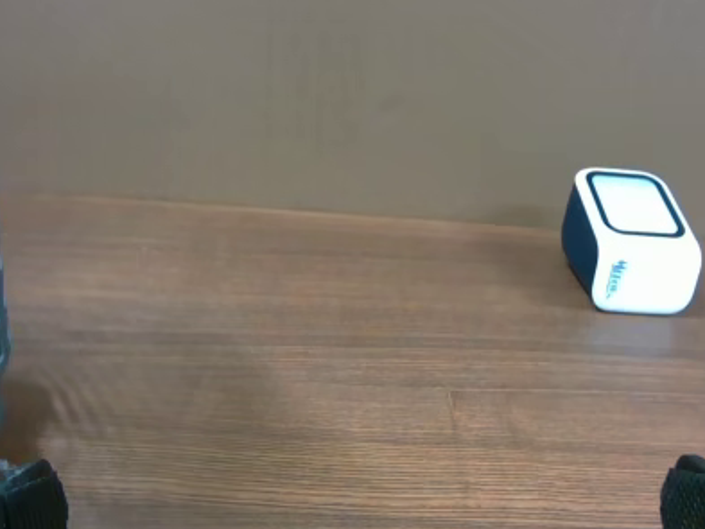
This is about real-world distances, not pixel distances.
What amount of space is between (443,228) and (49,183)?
1.365ft

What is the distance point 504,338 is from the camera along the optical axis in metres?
0.441

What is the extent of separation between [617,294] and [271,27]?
0.387 meters

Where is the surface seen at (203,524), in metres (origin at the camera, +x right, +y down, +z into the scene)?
(-0.072, 0.127, 0.281)

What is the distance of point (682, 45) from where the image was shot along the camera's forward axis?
21.60 inches

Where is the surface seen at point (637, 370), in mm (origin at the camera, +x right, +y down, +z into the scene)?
(208, 77, 415)

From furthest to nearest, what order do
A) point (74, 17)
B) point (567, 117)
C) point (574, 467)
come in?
point (567, 117) → point (74, 17) → point (574, 467)

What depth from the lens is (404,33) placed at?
546 millimetres

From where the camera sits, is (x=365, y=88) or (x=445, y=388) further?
(x=365, y=88)

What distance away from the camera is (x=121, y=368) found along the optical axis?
0.379 metres

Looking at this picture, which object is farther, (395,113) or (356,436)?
(395,113)

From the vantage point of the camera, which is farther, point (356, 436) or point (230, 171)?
point (230, 171)

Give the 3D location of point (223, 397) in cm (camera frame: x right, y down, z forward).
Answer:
(-8.0, 8.2, 36.1)

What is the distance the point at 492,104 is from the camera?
577 millimetres

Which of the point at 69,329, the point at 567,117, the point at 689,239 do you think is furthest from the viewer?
the point at 567,117

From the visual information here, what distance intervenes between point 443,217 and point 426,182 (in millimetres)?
46

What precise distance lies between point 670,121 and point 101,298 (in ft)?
1.831

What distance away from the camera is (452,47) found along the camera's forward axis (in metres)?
0.552

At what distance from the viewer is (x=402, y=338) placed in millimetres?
432

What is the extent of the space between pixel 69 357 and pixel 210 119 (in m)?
0.291

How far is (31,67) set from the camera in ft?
1.847

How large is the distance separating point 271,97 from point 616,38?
1.090ft

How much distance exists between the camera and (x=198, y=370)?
0.382 m
